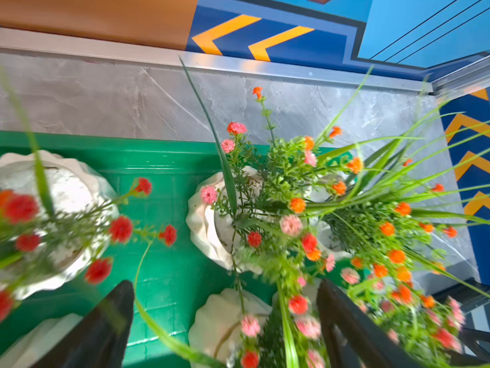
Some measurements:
### Robot self-check: advance 10 cm in gripper direction; still short of the pot at pixel (219, 321)? Yes or no?
no

### Shift the hand to face the pot at pixel (219, 321): how much over and up or down?
0.8 cm to the left, 11.9 cm down

